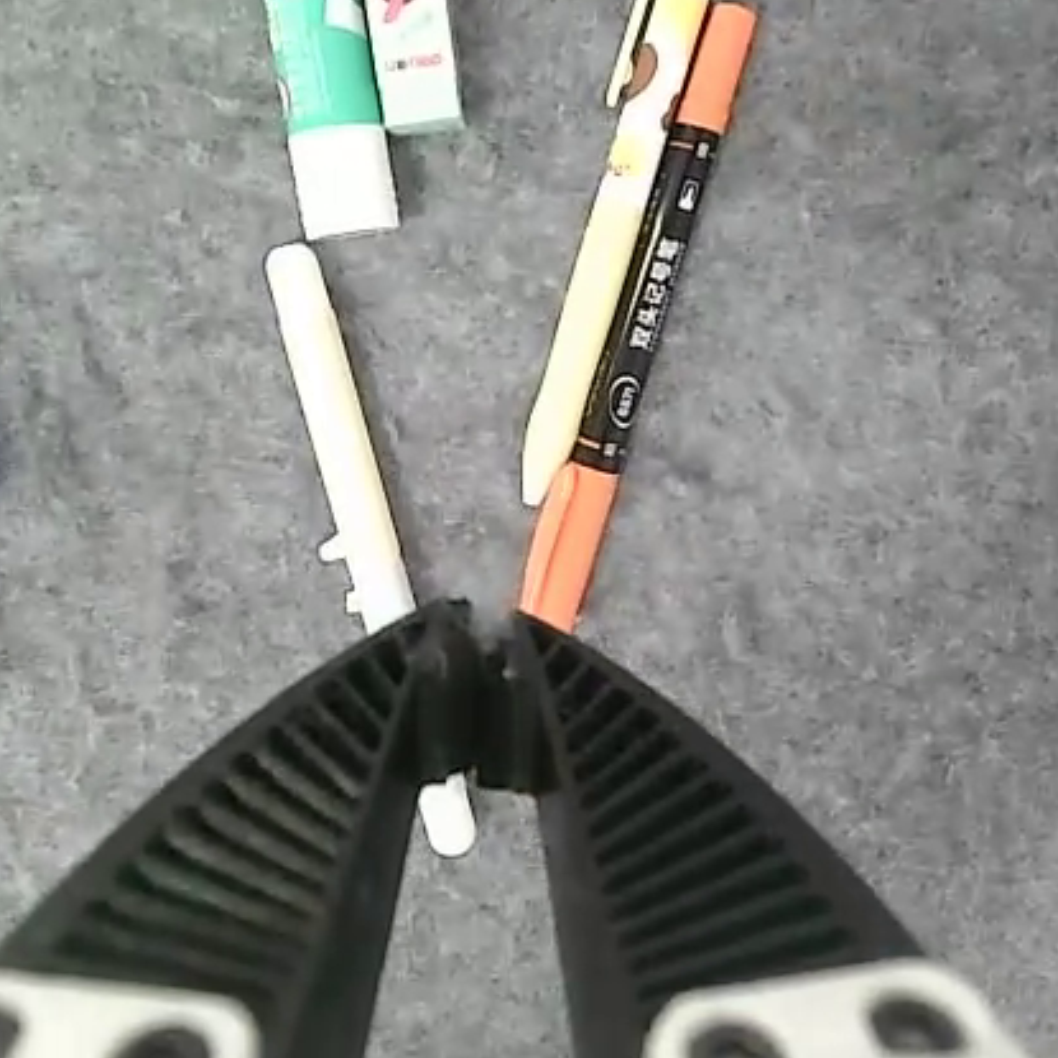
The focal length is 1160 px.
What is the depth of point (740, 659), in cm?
26.4
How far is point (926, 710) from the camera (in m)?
0.264
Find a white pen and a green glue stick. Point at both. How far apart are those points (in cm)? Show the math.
White pen: at (363, 541), depth ≈ 25.3 cm
Green glue stick: at (340, 210), depth ≈ 23.4 cm
Gap across the image ≈ 6.9 cm
Depth gap = 25.3 − 23.4 = 1.9 cm
Distance = √(gap across the image² + depth gap²) = √(6.9² + 1.9²) = 7.2 cm
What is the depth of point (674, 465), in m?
0.258
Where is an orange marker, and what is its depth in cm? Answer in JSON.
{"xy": [579, 500], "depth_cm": 25.0}
